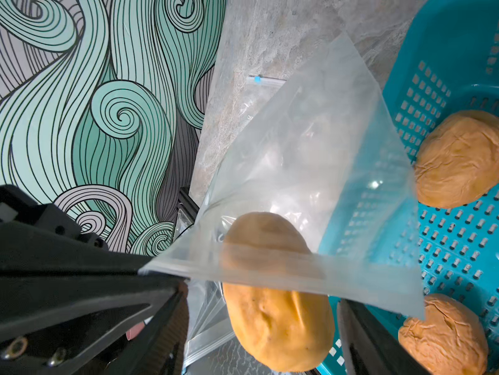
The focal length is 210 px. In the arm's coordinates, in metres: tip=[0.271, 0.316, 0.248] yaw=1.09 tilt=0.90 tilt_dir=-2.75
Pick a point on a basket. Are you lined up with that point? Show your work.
Basket: at (477, 59)
Going straight down, the gripper lands at: (265, 305)
Gap right in the picture ≈ 0.079 m
Gap up in the picture ≈ 0.173 m
Picture right, in the arm's axes = (cos(yaw), sin(yaw)) = (cos(1.09), sin(1.09)) = (0.462, 0.887)
Picture up, in the arm's axes = (-sin(yaw), cos(yaw)) = (-0.887, 0.462)
Move = gap right × picture right + gap up × picture up = 0.079 × (0.462, 0.887) + 0.173 × (-0.887, 0.462) = (-0.117, 0.150) m
New position = tip + move = (0.271, 0.316) + (-0.117, 0.150) = (0.154, 0.466) m
Length of the move = √((-0.117)² + 0.150²) = 0.190 m
Lined up (within 0.02 m)? 0.190 ≥ 0.02, so no
